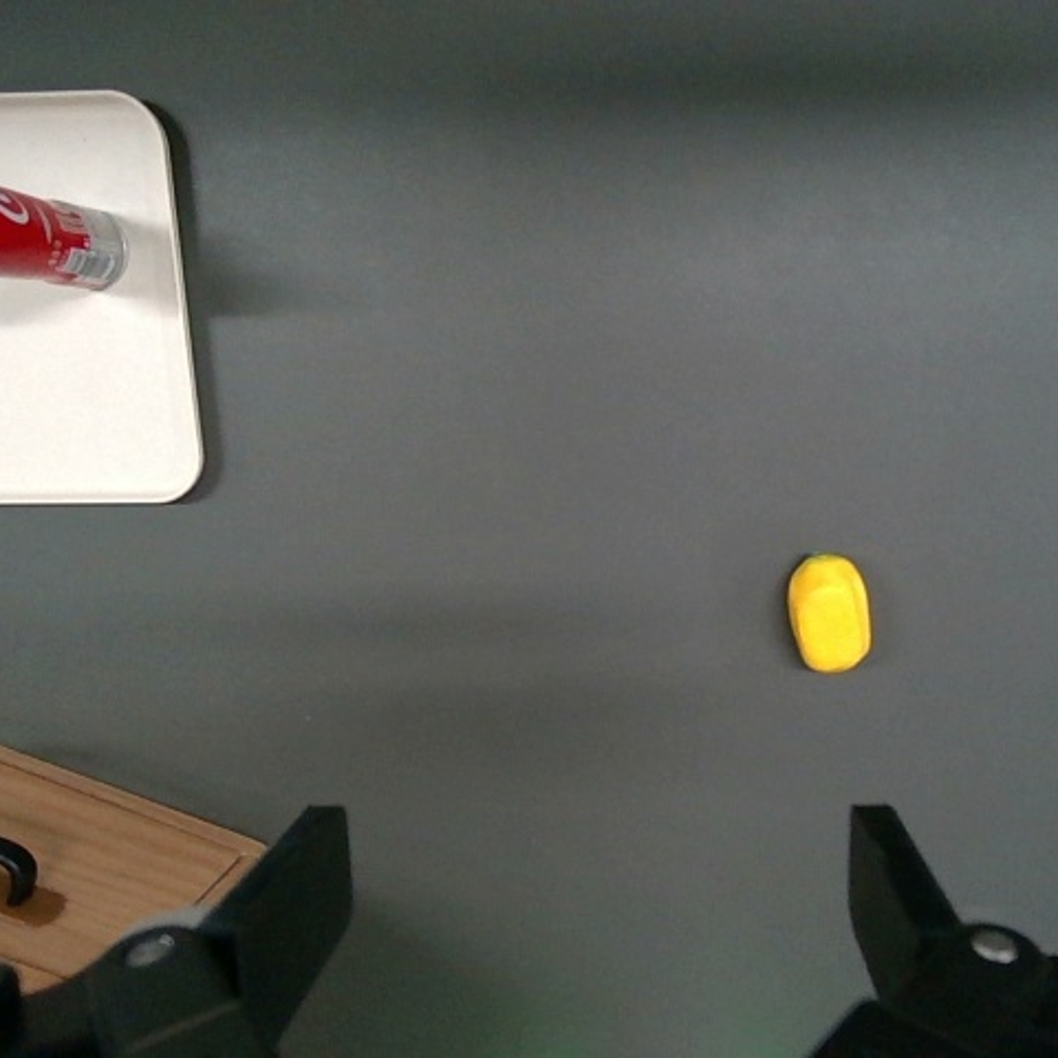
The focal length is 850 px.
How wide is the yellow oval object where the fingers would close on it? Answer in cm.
5.1cm
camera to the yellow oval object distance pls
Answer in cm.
54.6cm
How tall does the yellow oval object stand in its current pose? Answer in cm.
4.4cm
